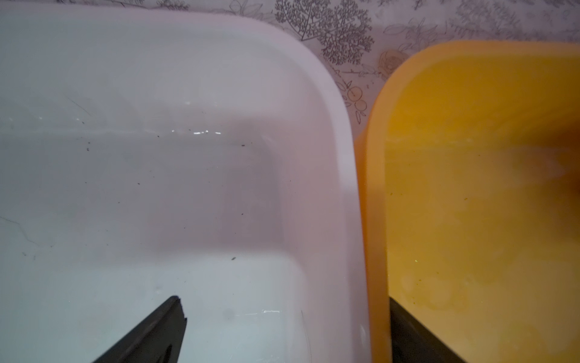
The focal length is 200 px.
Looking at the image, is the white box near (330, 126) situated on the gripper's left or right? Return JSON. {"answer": "right"}
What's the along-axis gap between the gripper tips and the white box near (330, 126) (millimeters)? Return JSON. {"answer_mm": 26}
